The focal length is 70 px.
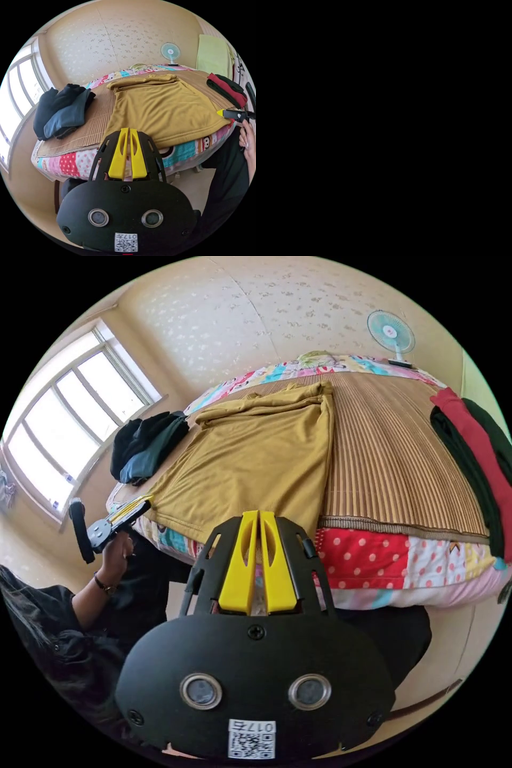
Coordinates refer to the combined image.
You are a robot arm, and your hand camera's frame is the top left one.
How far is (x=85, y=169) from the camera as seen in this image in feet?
0.680

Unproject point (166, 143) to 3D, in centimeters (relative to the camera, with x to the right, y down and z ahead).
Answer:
(10.1, 3.2, 18.6)

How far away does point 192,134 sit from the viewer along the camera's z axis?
0.581 feet

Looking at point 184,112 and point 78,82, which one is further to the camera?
point 78,82

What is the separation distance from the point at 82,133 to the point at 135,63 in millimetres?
1819

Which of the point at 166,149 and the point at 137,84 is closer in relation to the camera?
the point at 166,149

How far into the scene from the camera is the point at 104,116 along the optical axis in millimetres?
326

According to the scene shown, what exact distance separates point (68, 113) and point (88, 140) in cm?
20.4

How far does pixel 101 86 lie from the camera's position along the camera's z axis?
2.572 ft

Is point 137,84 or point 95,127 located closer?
point 95,127

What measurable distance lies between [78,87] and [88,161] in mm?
520

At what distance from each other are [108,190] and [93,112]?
0.418 meters

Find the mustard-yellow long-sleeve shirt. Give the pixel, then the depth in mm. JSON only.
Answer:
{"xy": [162, 106], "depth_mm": 273}

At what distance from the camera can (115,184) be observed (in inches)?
1.92

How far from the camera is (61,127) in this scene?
271 mm

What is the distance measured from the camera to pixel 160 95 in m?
0.337

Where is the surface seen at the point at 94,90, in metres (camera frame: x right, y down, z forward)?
(-0.413, -0.476, 0.755)

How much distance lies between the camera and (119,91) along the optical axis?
44.4cm
